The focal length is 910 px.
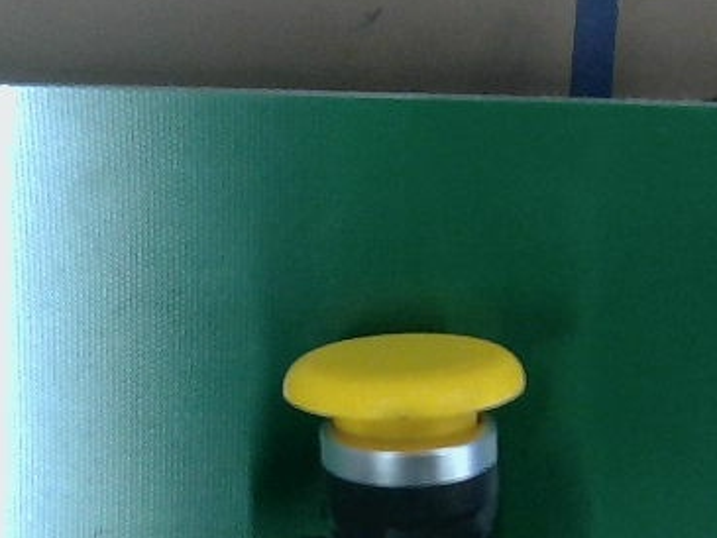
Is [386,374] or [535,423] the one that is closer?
[386,374]

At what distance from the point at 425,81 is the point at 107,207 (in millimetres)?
97

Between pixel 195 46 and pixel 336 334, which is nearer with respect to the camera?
pixel 336 334

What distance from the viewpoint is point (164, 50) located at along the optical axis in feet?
0.771

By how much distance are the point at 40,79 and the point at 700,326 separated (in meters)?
0.171

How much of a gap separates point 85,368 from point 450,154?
0.080 metres

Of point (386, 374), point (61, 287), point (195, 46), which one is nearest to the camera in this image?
point (386, 374)

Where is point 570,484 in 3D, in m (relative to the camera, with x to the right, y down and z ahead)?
(0.040, 0.041, 0.173)

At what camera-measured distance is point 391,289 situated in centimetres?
17.1

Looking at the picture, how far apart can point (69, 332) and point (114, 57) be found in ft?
0.302

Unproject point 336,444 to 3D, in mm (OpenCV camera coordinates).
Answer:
(-4, 30, 153)

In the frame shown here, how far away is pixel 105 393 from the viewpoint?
17.4 centimetres

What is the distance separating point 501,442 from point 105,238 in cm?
8.4

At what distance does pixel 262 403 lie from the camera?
6.82 inches

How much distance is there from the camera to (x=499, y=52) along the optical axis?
23.3 cm

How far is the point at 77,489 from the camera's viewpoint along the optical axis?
17.5 centimetres

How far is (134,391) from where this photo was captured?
174 millimetres

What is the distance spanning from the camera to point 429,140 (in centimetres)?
16.7

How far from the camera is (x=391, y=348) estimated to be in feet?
0.530

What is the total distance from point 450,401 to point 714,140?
6.8 centimetres

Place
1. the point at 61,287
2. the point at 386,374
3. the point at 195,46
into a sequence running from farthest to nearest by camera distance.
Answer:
the point at 195,46 > the point at 61,287 > the point at 386,374

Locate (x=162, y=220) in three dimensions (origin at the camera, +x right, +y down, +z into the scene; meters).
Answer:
(-0.037, -0.009, 0.171)
